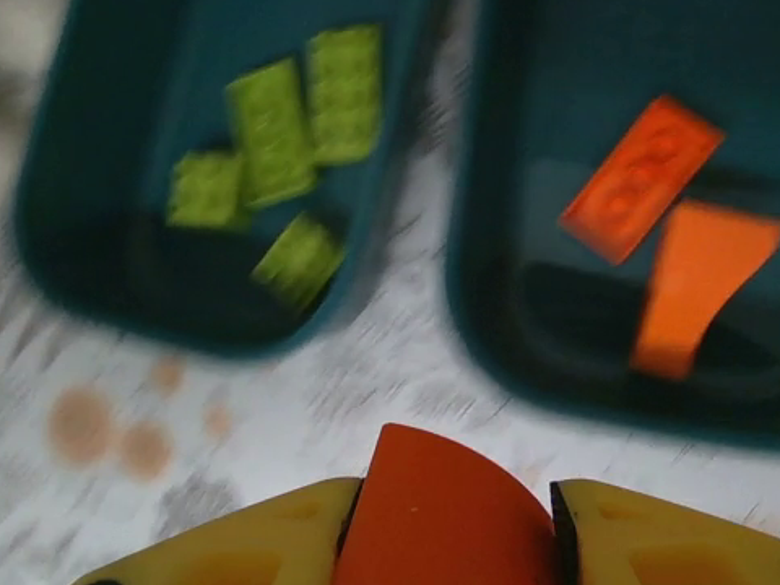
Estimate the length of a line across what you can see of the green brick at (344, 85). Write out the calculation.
Real size ≈ 6.5 cm
Opposite edges: (344, 30), (344, 163)
Size in the image = 163 - 30 = 133 px
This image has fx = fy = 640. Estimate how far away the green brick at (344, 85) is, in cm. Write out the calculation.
Distance from the camera = focal length × real size / size in the image = 640 × 6.5 / 133 = 31.3 cm
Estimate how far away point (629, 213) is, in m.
0.259
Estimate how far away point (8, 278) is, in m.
0.347
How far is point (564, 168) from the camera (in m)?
0.281
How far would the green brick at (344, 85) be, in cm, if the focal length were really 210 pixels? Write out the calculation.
Distance from the camera = focal length × real size / size in the image = 210 × 6.5 / 133 = 10.3 cm
